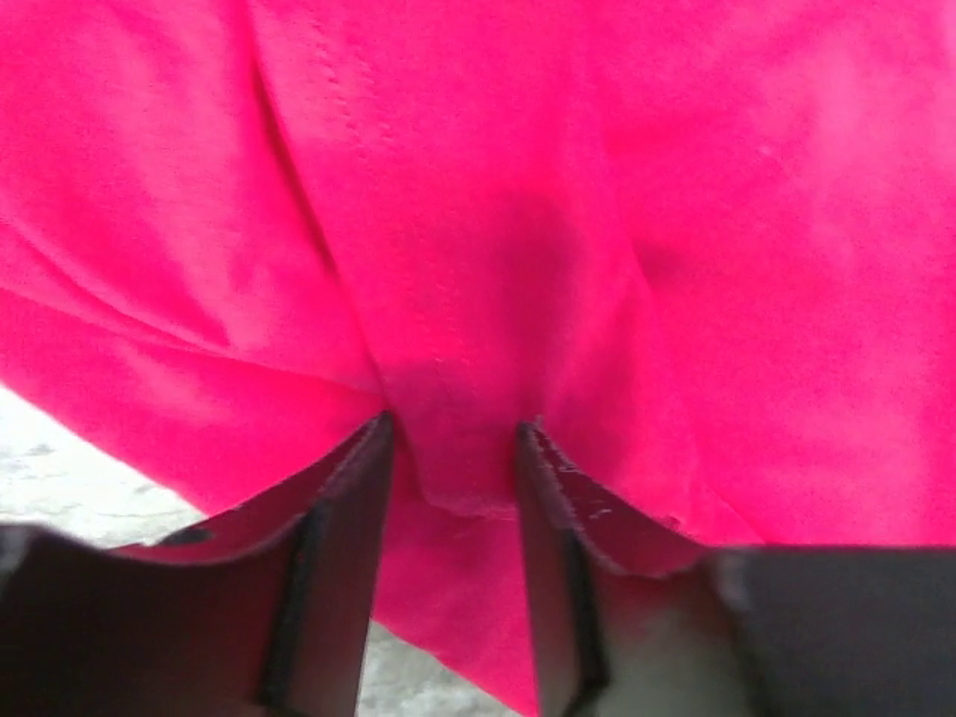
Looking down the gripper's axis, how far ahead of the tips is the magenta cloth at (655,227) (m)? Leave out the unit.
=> 0.044
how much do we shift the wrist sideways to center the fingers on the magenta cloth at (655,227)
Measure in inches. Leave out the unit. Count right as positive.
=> 2.1
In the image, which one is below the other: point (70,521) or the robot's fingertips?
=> point (70,521)
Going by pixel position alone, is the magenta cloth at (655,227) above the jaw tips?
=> yes
